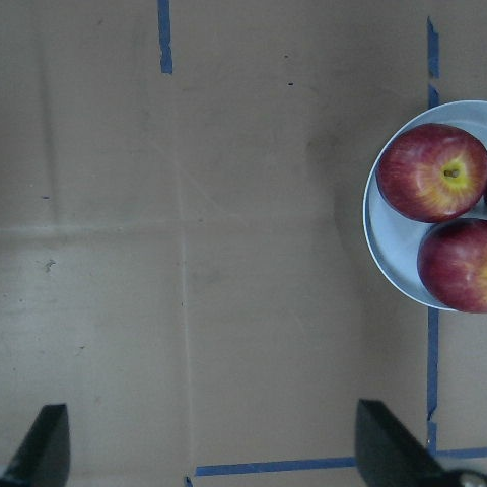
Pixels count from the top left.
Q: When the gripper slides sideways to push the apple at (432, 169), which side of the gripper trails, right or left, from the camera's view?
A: left
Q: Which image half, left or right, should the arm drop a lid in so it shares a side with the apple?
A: right
